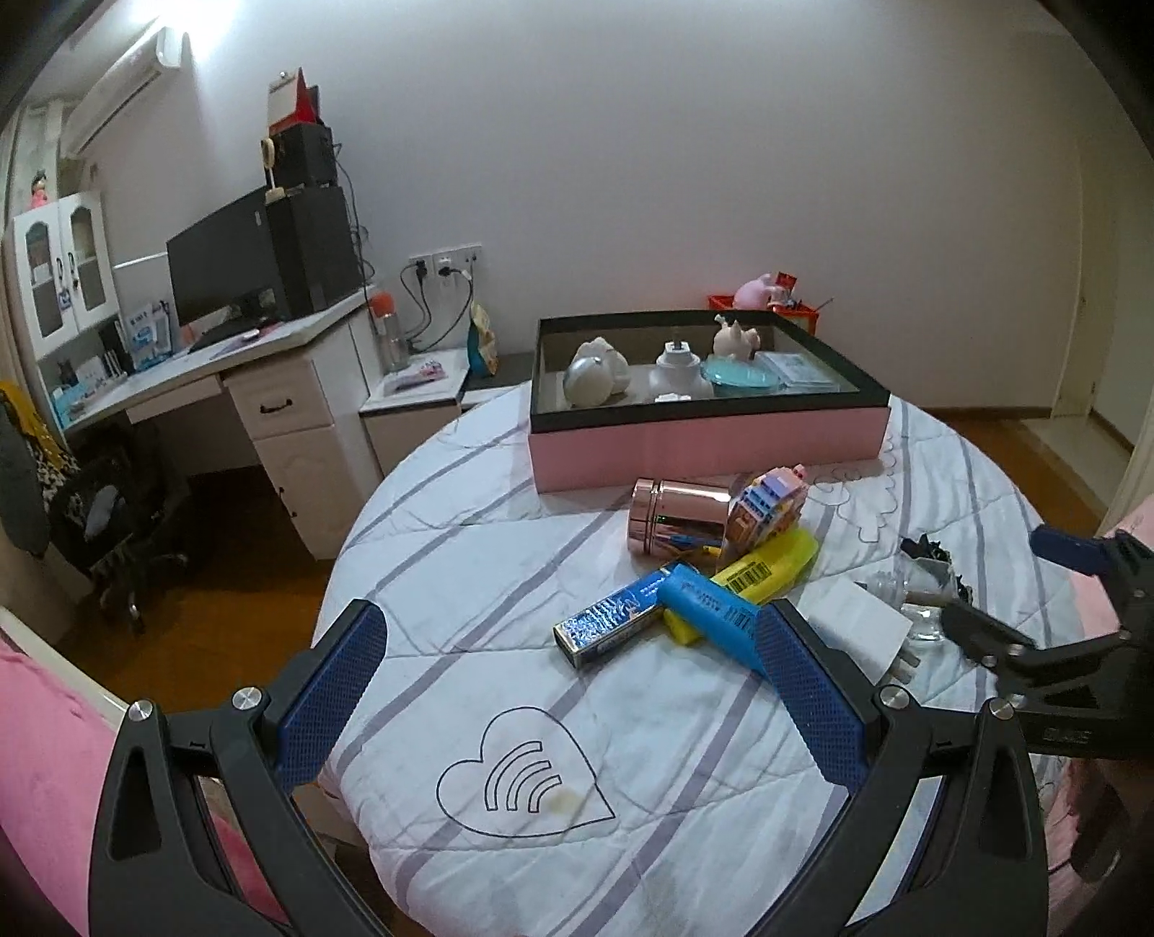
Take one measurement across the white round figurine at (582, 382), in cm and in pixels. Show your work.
Actual size ≈ 4.2 cm
Edge pixels: (562, 384), (613, 379)
Apparent size = √((613 − 562)² + (384 − 379)²) = 51 px
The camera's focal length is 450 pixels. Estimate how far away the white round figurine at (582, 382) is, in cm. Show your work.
Depth = focal length × actual size ÷ apparent size = 450 × 4.2 ÷ 51 = 37.1 cm
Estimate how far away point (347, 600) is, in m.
0.23
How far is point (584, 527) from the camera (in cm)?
26.8
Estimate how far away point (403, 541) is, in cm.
26.8
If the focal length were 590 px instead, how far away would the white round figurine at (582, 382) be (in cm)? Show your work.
Depth = focal length × actual size ÷ apparent size = 590 × 4.2 ÷ 51 = 48.6 cm
